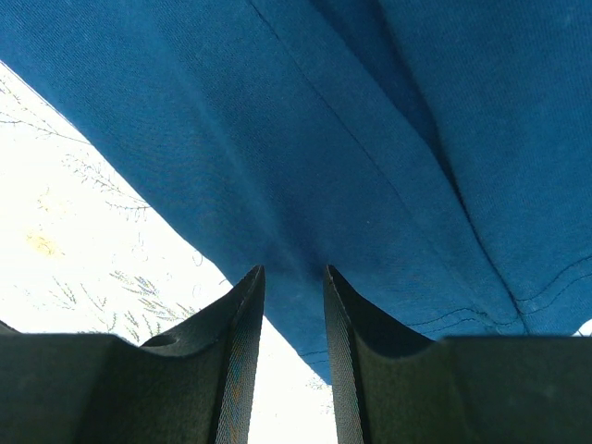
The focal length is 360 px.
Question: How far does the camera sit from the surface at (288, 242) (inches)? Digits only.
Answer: 5.9

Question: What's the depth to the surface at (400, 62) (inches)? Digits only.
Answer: 4.0

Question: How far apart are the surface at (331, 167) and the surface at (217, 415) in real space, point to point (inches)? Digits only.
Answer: 3.4

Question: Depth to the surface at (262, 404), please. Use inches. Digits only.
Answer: 10.1

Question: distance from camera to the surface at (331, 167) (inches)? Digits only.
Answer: 5.0

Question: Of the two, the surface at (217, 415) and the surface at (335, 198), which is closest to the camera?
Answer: surface at (217, 415)

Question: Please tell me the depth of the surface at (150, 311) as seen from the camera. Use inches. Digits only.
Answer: 8.5

